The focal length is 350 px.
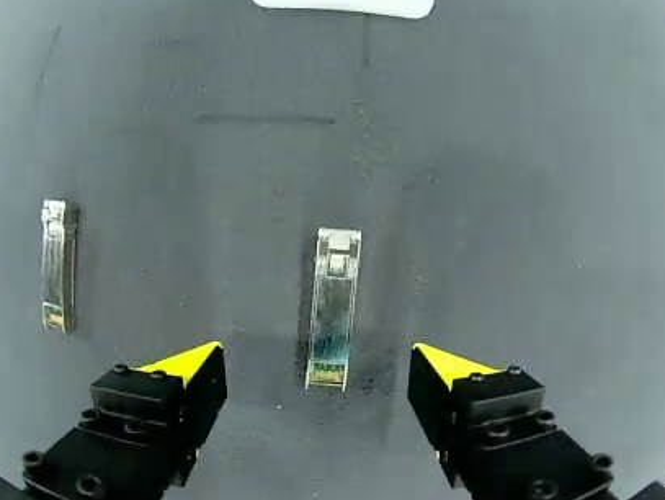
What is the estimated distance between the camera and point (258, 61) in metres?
0.12

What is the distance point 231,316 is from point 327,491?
86mm

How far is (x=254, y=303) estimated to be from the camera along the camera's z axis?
11.9 centimetres

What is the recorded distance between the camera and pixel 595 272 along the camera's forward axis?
0.404 feet

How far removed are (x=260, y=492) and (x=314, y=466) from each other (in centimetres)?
2.9

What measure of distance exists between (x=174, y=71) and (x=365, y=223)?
0.10m

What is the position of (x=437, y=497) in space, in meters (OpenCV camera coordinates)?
(0.047, 0.114, 0.122)

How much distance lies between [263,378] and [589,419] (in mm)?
161

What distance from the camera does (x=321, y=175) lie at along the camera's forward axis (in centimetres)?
11.9

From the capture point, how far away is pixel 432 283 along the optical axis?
121mm

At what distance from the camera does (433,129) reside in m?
0.12

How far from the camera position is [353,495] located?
0.12m

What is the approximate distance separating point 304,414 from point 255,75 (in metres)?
0.13

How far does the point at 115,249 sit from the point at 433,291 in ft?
0.40

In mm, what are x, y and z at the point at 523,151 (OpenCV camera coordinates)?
(79, -39, 121)

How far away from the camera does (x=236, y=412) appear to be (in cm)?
11.9

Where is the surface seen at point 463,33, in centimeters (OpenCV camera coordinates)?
(5.8, -9.3, 12.0)

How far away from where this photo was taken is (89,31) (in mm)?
113
